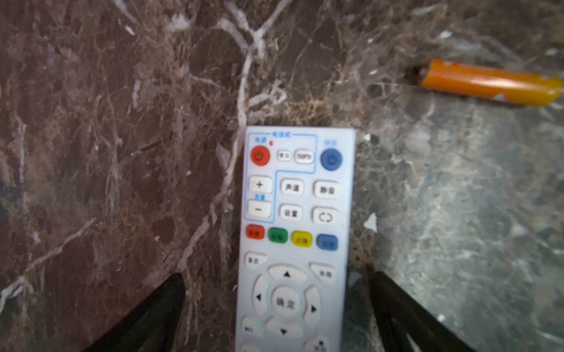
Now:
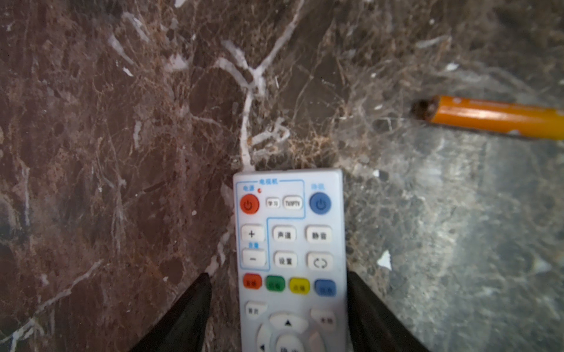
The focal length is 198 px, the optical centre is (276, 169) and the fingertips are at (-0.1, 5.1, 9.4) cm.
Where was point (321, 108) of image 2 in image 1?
[318, 71]
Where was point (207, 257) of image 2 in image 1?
[199, 217]
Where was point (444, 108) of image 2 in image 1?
[435, 71]
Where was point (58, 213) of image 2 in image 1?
[53, 171]
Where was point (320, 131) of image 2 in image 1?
[316, 94]
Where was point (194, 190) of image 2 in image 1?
[190, 150]
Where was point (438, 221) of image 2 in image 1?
[424, 185]
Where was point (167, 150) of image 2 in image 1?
[165, 109]
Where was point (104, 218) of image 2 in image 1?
[99, 176]
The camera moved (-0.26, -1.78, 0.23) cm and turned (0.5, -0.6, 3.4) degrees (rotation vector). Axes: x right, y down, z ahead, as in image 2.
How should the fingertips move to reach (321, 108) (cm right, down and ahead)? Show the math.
In image 1: (318, 71)
Lens distortion: small
Corrected for the turn = (318, 71) rotated by (-0.5, 0.6, -3.4) degrees = (314, 71)
Disparity in y = 71 - 108 = -37 px
Pixels from centre = 71 - 169 = -98 px
Depth = (focal length * move down - pixels from centre * move ahead) / disparity = (198 * (-1.78) - (-98) * 0.23) / (-37) = (-352.44 - (-22.54)) / (-37) = -329.9 / (-37) = 8.9 cm
Right of the camera ~ 2.0 cm
Down from the camera ~ -2.6 cm
From the fingertips = (right, down, depth) - fingertips = (2.0, -2.6, 8.9) - (-0.1, 5.1, 9.4) = (2.1, -7.7, -0.5) cm
Would the fingertips close on that exact spot? no
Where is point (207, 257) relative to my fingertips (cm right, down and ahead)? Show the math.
In image 1: (199, 217)
Lens distortion: small
Corrected for the turn = (199, 217) rotated by (-0.5, 0.6, -3.4) degrees = (204, 223)
Disparity in y = 223 - 257 = -34 px
Pixels from centre = 223 - 169 = 54 px
Depth = (focal length * move down - pixels from centre * move ahead) / disparity = (198 * (-1.78) - 54 * 0.23) / (-34) = (-352.44 - 12.42) / (-34) = -364.86 / (-34) = 10.7 cm
Right of the camera ~ -3.7 cm
Down from the camera ~ 4.4 cm
From the fingertips = (right, down, depth) - fingertips = (-3.7, 4.4, 10.7) - (-0.1, 5.1, 9.4) = (-3.6, -0.7, 1.3) cm
Would the fingertips close on that exact spot? maybe
